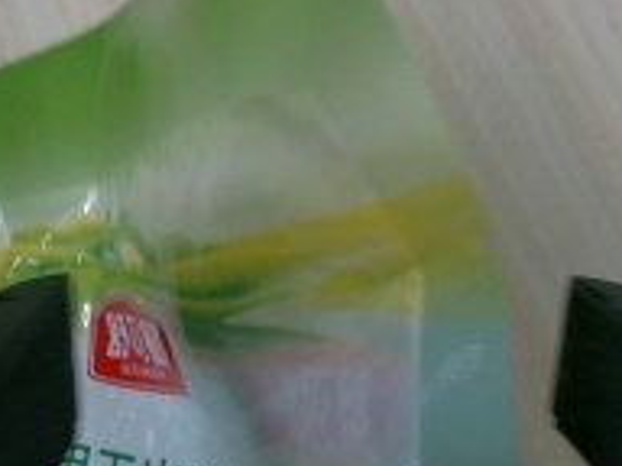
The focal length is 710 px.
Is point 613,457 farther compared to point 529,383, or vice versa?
point 529,383

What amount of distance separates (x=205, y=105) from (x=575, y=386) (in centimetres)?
10.8

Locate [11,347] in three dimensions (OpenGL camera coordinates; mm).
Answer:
(-33, -13, -75)

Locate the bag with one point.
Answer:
(251,422)

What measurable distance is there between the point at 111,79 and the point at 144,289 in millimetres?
55

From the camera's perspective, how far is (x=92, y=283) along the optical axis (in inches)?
6.73

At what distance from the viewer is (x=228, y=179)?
16.3 cm

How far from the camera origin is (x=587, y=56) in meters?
0.16

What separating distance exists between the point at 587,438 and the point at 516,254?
0.07 m

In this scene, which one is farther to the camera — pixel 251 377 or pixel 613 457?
pixel 251 377

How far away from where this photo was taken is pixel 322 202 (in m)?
0.16

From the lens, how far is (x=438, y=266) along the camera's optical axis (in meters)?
0.16

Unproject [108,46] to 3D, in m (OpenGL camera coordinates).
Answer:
(-0.052, 0.048, -0.180)

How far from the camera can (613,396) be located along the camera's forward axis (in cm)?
8.7

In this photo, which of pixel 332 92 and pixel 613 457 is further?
pixel 332 92

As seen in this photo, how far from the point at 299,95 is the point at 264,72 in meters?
0.01

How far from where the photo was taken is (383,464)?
0.506 ft

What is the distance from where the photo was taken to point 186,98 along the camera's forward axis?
17.1cm
